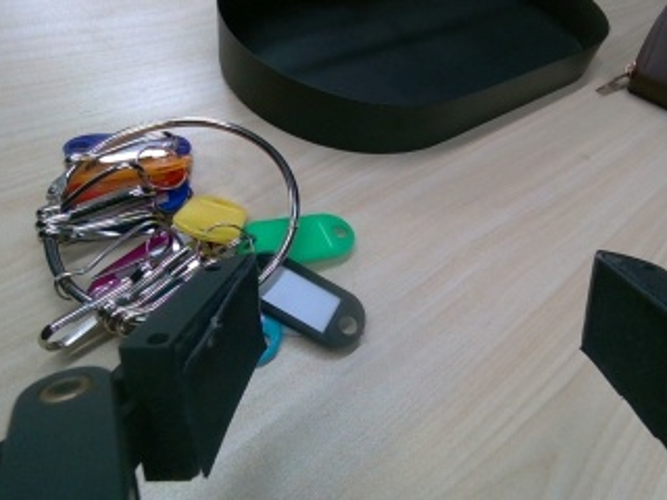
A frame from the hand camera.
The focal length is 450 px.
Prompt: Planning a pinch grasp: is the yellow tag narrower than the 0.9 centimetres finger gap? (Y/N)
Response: N

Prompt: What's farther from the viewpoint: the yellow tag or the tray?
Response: the tray

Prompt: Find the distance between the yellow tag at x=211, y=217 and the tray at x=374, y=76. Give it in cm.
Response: 14.9 centimetres

